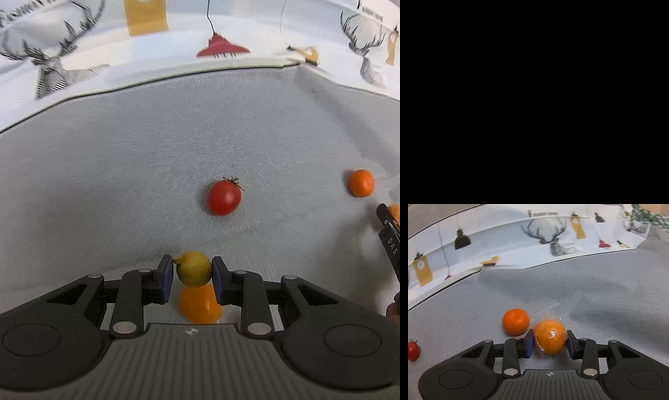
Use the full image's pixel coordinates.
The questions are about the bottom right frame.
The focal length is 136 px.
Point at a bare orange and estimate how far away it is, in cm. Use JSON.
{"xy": [515, 322], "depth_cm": 16.3}
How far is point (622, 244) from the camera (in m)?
0.556
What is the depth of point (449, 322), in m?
0.178
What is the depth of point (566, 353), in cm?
14.1
